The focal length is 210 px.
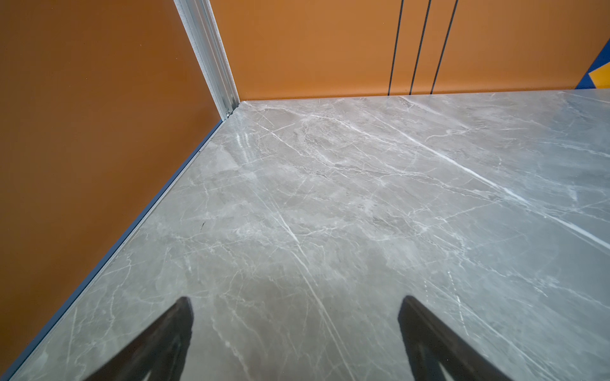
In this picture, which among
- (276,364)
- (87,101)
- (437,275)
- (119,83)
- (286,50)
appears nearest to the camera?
(276,364)

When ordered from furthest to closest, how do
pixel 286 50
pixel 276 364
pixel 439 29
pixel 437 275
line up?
1. pixel 286 50
2. pixel 439 29
3. pixel 437 275
4. pixel 276 364

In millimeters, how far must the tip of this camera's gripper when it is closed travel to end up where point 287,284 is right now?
90

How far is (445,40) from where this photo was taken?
13.35 inches

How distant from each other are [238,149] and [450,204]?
27.8cm

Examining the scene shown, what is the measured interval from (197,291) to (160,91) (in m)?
0.30

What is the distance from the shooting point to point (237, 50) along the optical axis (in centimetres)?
42.4

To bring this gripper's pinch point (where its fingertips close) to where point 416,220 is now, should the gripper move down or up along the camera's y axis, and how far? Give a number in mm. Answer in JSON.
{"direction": "up", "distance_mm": 21}

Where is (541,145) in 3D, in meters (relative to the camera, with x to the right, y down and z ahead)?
(0.276, -0.044, 0.242)

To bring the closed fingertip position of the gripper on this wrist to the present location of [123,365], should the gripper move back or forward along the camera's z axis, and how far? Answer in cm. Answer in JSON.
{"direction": "back", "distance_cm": 3.4}

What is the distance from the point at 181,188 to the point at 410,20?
415 millimetres

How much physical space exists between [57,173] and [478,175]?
1.464ft

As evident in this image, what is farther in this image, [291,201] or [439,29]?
[439,29]

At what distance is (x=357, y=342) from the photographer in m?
0.15

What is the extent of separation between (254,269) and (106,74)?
11.39 inches

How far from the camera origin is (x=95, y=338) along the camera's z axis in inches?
6.82

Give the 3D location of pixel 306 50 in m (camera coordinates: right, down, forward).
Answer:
(0.015, -0.237, 0.394)

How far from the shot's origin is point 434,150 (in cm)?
26.2

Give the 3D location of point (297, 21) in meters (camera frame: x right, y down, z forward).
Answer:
(-0.001, -0.268, 0.368)

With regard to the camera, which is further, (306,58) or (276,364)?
(306,58)

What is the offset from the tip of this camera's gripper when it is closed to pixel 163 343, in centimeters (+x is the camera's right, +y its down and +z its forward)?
(-4.5, -0.1, -2.1)

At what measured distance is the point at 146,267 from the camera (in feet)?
0.69

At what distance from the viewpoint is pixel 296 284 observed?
178mm

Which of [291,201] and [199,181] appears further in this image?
[199,181]

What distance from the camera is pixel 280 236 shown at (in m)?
0.21

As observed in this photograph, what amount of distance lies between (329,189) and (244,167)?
125 mm

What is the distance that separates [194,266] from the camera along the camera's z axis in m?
0.20
